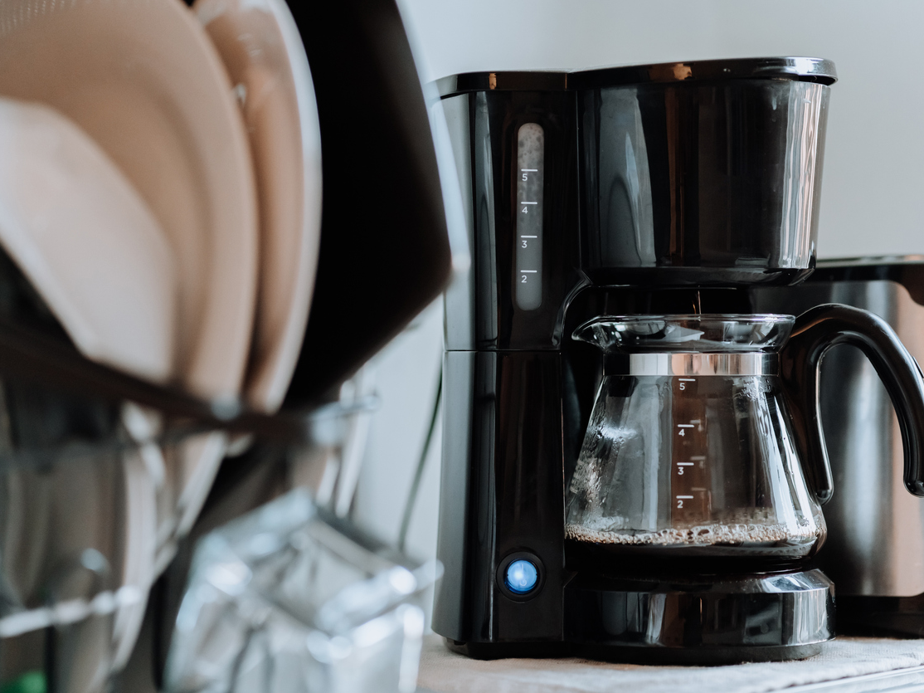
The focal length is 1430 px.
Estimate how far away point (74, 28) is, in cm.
50.0
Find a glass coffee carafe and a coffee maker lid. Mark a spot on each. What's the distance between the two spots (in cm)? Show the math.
Glass coffee carafe: at (725, 433), depth ≈ 67.4 cm
Coffee maker lid: at (710, 72), depth ≈ 64.9 cm
Gap in the image plane ≈ 16.6 cm
Depth gap = 67.4 - 64.9 = 2.5 cm
Distance = √(gap in the image plane² + depth gap²) = √(16.6² + 2.5²) = 16.8 cm
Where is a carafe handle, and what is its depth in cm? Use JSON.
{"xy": [890, 373], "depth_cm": 67.9}
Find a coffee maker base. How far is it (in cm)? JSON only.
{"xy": [634, 653], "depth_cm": 64.9}
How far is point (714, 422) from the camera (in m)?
0.68
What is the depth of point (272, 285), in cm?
45.7
